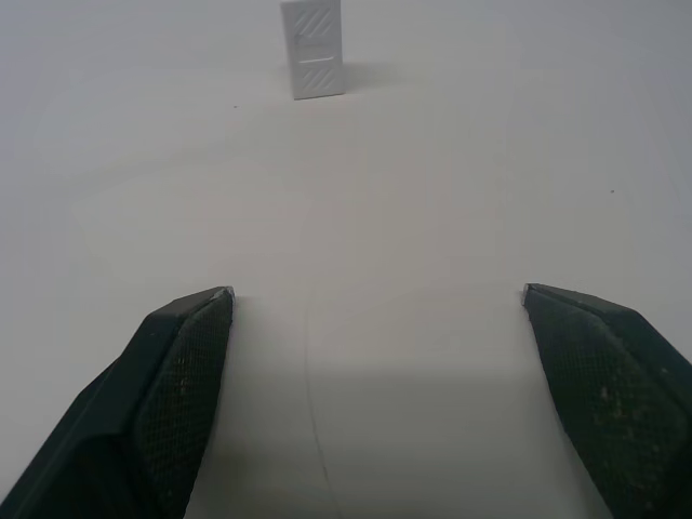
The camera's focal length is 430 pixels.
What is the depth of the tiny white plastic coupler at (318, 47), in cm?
15.1
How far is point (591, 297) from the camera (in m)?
0.083
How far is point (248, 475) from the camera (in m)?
0.081
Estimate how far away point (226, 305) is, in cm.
9.4
